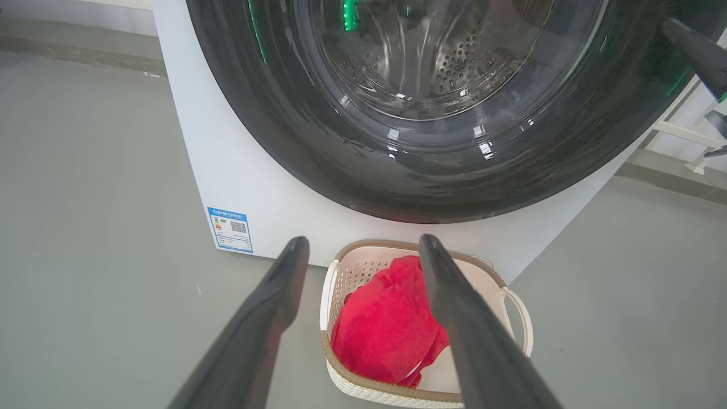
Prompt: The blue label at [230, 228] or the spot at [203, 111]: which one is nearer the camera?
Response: The spot at [203, 111].

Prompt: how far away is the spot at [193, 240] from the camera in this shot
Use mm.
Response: Around 549 mm.

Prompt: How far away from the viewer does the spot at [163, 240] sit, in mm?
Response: Around 529 mm.

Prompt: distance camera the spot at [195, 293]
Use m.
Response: Around 0.481 m.

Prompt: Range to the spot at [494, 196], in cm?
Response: Around 37.1 cm.

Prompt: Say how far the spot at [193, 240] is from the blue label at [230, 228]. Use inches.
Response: Around 4.2 in.

